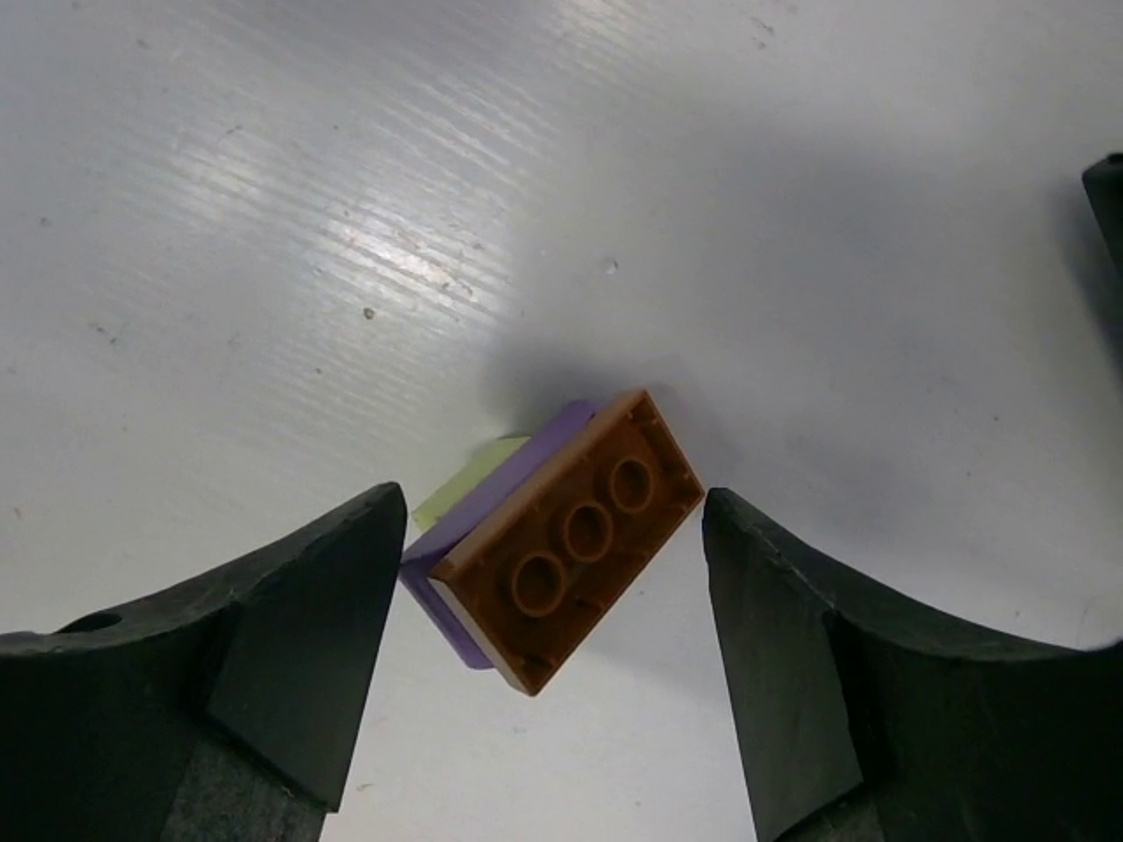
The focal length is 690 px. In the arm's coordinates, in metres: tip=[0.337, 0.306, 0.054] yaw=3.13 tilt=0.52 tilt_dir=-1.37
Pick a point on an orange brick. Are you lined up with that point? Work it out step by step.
Orange brick: at (571, 535)
Spot straight below the gripper: (550, 503)
Error right in the image ≈ 0.007 m
Error up in the image ≈ 0.002 m
Image right, in the arm's axes = (cos(yaw), sin(yaw)) = (cos(3.13), sin(3.13)) = (-1.000, 0.012)
Image up, in the arm's axes = (-sin(yaw), cos(yaw)) = (-0.012, -1.000)
Move = error right * image right + error up * image up = 0.007 * (-1.000, 0.012) + 0.002 * (-0.012, -1.000) = (-0.007, -0.002) m
Goal = tip + move = (0.337, 0.306) + (-0.007, -0.002) = (0.330, 0.304) m
Length of the move = sqrt((-0.007)^2 + (-0.002)^2) = 0.007 m
Lined up (within 0.02 m)? 0.007 < 0.02, so yes
